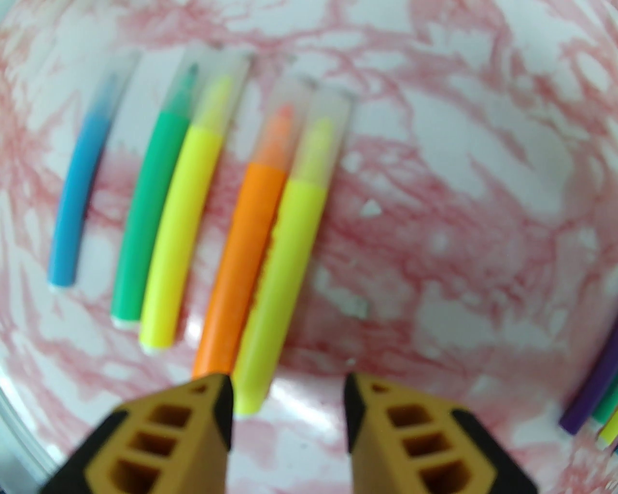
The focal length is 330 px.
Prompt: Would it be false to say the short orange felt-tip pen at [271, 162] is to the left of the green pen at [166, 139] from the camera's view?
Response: Yes

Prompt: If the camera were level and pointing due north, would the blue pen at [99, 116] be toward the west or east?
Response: West

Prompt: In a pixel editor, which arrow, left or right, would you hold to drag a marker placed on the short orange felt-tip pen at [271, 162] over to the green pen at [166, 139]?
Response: Left

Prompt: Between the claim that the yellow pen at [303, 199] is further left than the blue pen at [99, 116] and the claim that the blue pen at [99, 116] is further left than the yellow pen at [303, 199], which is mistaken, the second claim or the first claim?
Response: The first claim

